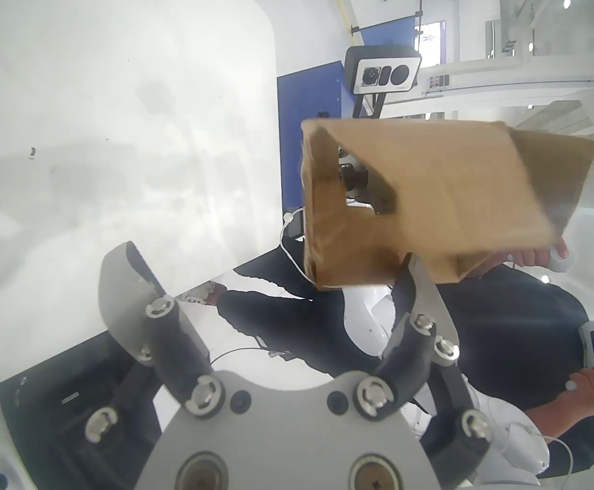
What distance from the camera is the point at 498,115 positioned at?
5.20 metres

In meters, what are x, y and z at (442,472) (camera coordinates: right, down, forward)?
(0.040, 0.062, 0.058)

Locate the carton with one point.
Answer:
(424, 197)

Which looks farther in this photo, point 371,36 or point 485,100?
point 485,100

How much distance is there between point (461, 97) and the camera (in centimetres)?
454.2

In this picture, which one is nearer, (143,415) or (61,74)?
(143,415)

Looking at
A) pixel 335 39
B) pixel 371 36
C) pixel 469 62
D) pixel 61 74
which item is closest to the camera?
pixel 61 74

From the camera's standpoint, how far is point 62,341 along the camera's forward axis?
226 mm

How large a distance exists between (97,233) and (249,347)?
1771mm

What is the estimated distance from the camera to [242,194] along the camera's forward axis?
503 mm

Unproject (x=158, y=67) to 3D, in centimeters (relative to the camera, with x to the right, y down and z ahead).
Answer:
(-19.9, -25.4, 30.6)

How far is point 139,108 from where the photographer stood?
288mm

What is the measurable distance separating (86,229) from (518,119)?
7.85 m

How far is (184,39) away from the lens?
0.34m

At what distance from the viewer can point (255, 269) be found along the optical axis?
1002 millimetres

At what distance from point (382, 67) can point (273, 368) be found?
7.714 feet

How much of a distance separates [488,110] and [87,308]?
7.62 meters

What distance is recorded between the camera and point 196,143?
14.93 inches
